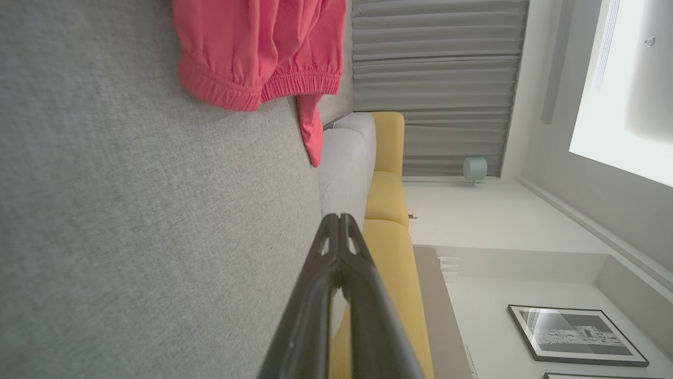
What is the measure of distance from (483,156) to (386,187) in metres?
2.087

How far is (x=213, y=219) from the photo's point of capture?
0.526ft

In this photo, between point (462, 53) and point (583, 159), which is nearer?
point (583, 159)

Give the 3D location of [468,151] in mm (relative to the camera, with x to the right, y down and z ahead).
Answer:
(1855, -707, 3616)

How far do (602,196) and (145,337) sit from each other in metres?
3.244

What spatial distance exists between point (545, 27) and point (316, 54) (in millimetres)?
4069

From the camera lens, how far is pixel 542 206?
8.775 feet

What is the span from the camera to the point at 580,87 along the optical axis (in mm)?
2481

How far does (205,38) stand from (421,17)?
384.4cm

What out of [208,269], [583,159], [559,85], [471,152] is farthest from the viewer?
[471,152]

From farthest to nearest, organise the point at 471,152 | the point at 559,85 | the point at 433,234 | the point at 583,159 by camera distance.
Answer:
the point at 471,152 → the point at 559,85 → the point at 583,159 → the point at 433,234

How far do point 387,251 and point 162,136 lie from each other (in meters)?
1.399

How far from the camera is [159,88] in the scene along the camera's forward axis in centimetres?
12.1

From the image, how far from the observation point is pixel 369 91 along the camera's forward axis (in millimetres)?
3525

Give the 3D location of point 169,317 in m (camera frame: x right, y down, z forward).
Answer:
(-0.088, 0.061, 0.132)

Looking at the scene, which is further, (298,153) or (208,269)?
(298,153)

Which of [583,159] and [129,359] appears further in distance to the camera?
[583,159]

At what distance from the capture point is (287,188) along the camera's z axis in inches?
10.52

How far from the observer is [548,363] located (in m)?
1.379

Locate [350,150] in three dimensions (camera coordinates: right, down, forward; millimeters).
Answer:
(63, -225, 1150)

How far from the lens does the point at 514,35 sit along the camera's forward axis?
2974 millimetres

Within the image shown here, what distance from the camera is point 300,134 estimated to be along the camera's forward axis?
0.311 meters

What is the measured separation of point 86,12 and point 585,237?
293.3cm
